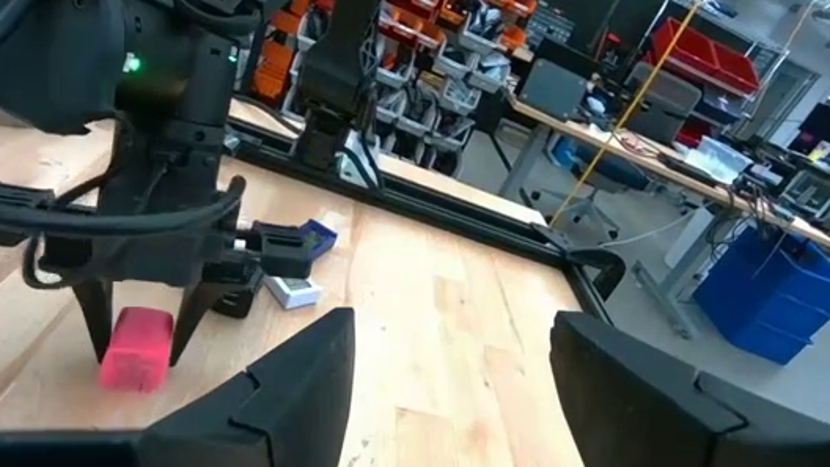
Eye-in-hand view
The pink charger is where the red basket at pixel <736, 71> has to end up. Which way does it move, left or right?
left
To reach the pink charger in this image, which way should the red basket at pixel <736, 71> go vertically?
down
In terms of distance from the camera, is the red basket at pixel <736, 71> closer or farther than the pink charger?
farther
